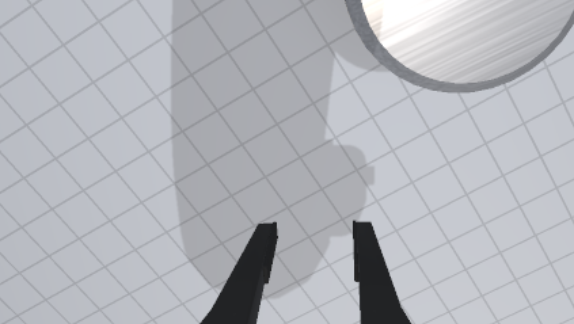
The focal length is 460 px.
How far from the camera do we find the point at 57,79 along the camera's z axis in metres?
0.261

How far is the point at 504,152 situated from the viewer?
254 millimetres

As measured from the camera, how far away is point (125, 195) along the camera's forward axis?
0.949 ft

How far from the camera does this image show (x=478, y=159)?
0.844 feet

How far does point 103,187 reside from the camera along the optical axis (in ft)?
0.945

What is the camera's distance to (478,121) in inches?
9.74
